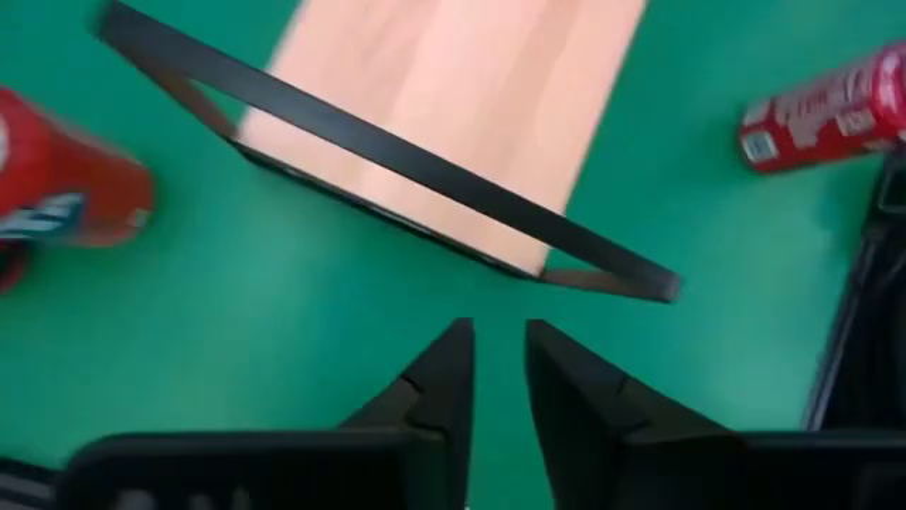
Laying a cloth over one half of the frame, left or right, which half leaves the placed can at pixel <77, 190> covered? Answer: left
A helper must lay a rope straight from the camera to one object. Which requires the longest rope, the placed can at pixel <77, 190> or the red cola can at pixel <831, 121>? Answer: the red cola can
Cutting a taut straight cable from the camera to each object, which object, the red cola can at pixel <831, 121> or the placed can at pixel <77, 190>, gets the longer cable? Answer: the red cola can
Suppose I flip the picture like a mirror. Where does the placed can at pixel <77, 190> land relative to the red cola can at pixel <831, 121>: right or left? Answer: right
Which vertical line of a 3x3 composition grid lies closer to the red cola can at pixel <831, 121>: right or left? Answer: right
